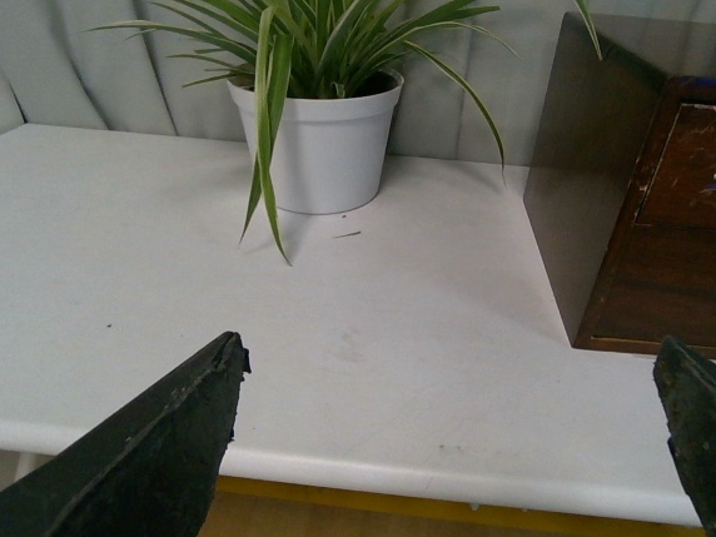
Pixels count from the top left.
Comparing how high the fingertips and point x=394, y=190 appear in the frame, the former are lower.
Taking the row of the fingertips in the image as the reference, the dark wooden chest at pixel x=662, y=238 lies above it.
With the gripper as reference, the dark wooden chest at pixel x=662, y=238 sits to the right.
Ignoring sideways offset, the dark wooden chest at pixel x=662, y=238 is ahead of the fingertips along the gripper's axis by 21.0 centimeters.
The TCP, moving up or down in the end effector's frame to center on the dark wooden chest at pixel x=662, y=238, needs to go 8.4 centimeters down.
